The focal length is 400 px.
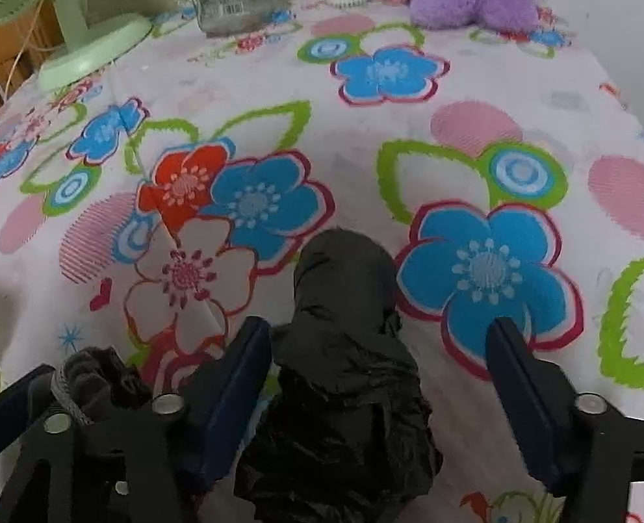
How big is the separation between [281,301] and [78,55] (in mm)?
434

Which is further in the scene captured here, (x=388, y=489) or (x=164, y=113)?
(x=164, y=113)

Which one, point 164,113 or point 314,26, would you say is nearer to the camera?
point 164,113

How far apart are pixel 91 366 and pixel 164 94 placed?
9.80 inches

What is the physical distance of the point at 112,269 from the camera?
0.607 feet

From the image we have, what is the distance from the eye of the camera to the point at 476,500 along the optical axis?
0.105m

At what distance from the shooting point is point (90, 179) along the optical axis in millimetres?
237

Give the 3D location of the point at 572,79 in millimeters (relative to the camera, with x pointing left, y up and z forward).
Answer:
(-182, 132, 230)

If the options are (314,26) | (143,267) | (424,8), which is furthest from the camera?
(314,26)

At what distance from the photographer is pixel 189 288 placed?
0.171 m

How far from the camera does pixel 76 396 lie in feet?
0.353

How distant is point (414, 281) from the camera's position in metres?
0.156

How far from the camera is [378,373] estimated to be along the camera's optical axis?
0.102 meters

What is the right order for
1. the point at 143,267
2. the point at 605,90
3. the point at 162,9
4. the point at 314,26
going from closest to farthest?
the point at 143,267
the point at 605,90
the point at 314,26
the point at 162,9

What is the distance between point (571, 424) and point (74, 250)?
0.777ft

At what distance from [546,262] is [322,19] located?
1.032 ft

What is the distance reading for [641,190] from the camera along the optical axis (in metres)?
0.162

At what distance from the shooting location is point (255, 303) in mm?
162

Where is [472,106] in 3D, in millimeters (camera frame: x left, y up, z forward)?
(-91, 94, 220)

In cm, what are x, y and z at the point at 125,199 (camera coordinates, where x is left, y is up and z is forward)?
(11.9, 3.4, 21.7)

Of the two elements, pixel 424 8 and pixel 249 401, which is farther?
pixel 424 8

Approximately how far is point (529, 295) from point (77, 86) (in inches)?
18.33

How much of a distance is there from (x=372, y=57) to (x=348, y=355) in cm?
24.9
